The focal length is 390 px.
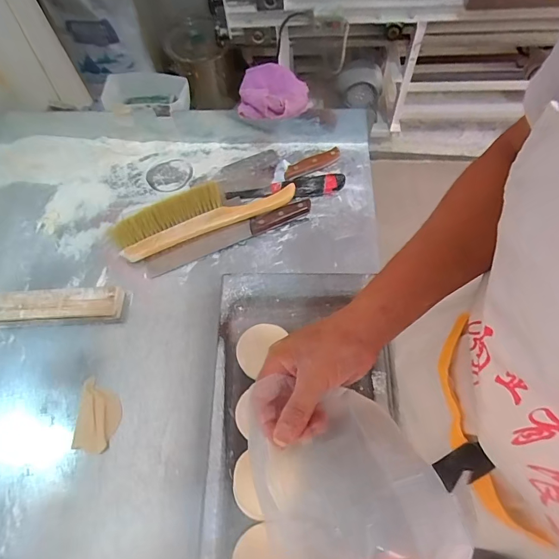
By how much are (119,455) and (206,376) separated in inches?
6.68

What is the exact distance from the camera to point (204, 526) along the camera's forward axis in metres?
0.535

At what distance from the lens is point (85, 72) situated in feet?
5.790

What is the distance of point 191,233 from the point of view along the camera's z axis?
2.371 feet

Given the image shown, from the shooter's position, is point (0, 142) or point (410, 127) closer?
point (0, 142)

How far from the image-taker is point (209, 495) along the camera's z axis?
548mm

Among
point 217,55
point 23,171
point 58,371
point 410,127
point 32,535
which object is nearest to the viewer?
point 32,535

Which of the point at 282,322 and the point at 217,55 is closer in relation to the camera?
the point at 282,322

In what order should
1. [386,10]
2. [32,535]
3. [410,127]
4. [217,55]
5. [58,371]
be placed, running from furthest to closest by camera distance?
[410,127]
[217,55]
[386,10]
[58,371]
[32,535]

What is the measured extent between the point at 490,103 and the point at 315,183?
184.1cm

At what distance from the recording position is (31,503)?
56.4 cm

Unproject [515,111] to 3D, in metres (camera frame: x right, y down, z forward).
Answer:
(1.307, -0.933, 2.147)

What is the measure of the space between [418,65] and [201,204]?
1646 millimetres

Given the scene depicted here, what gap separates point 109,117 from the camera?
2.529 ft

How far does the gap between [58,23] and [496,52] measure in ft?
6.758

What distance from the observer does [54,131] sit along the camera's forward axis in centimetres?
81.8

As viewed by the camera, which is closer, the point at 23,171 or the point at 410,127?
the point at 23,171

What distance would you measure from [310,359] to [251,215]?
43.6 centimetres

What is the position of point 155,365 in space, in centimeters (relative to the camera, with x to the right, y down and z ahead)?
(-20.4, 14.1, 63.4)

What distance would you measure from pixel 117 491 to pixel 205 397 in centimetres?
17.7

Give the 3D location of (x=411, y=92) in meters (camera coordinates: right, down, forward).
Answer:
(0.645, -0.910, 1.885)

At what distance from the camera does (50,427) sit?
2.004 ft

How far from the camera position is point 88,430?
596 mm
